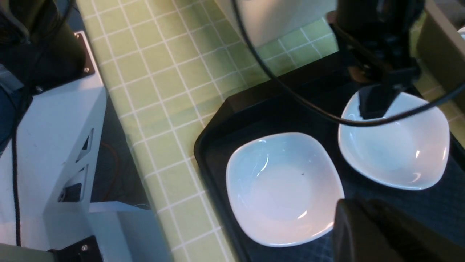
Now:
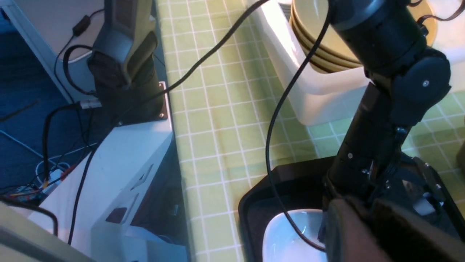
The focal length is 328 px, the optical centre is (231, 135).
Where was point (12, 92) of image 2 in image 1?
out of view
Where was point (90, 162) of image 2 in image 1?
[16, 143]
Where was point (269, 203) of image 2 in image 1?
[228, 140]
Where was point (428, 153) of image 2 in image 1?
hidden
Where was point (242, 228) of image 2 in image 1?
[202, 173]
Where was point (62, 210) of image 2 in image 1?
[2, 201]
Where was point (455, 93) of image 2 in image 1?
out of view
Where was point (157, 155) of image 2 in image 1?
[94, 117]
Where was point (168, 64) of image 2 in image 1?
[83, 9]
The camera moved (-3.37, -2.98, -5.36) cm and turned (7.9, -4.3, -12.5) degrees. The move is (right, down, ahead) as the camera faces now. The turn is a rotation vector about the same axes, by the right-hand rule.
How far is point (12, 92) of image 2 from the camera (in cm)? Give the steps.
In image 1: out of view, so can't triangulate
Depth ≈ 145.3 cm
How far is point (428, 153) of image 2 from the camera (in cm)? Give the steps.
In image 1: hidden, so can't triangulate
Depth ≈ 48.3 cm
